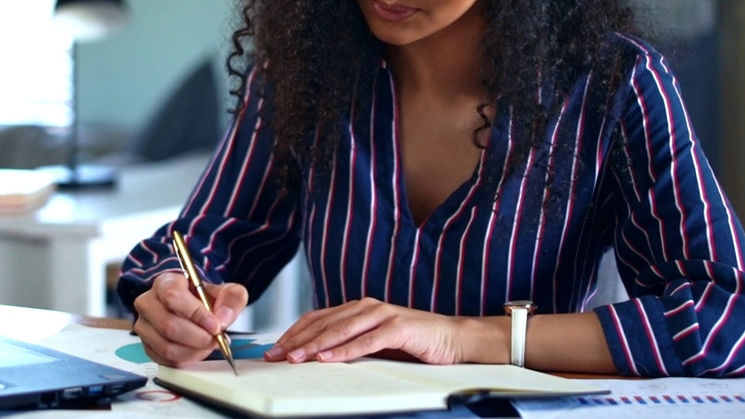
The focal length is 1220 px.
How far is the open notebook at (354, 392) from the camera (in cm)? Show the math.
Edge pixels: (180, 392), (593, 384)
Actual size: about 31.6 cm
Size in the image = sqrt((593 - 180)^2 + (392 - 384)^2) = 413 px
Distance = focal length * actual size / size in the image = 1220 * 31.6 / 413 = 93.3 cm
